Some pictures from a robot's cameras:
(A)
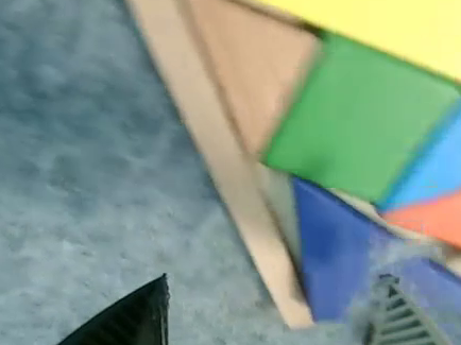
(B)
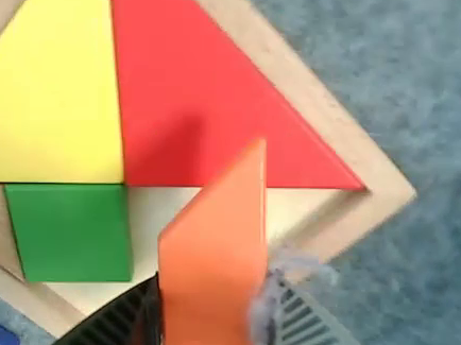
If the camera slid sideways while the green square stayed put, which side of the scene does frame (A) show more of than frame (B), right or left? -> left
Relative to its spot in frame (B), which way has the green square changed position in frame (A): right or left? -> right
